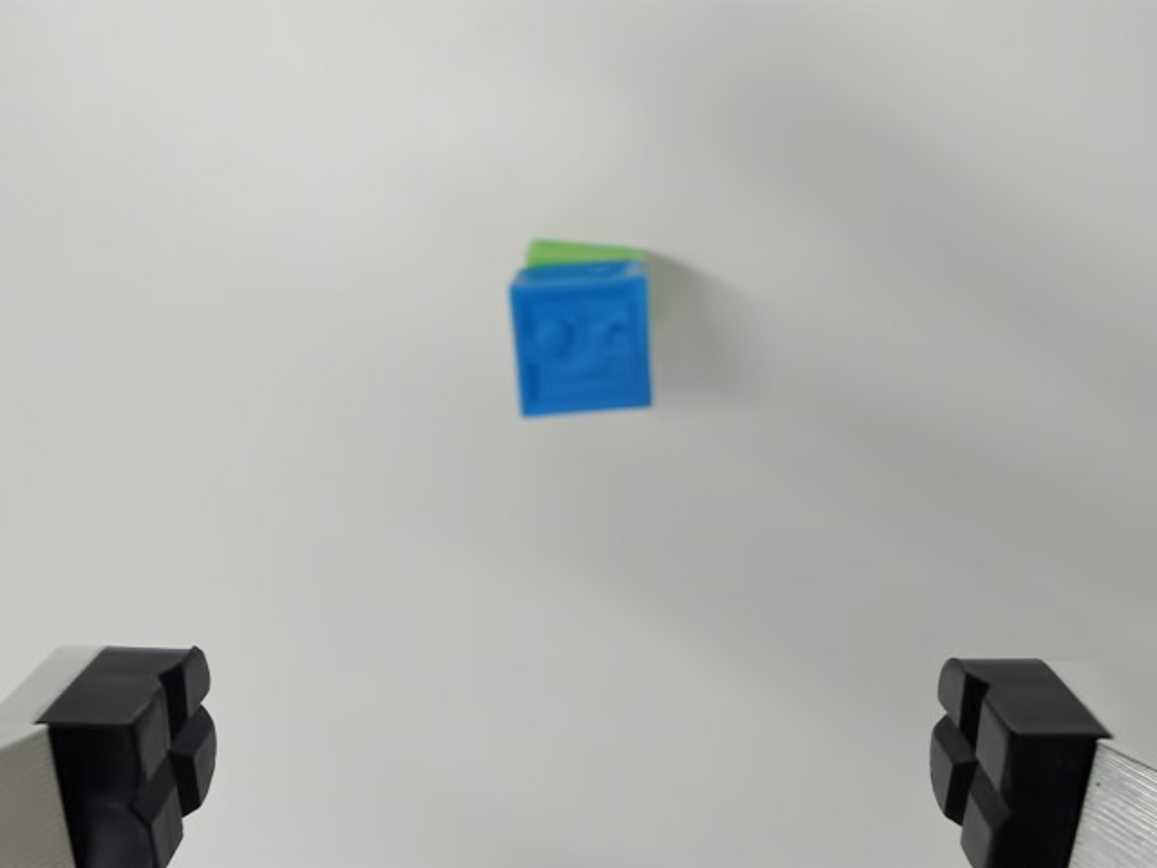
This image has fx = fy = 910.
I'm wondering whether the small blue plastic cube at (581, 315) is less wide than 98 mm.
Yes
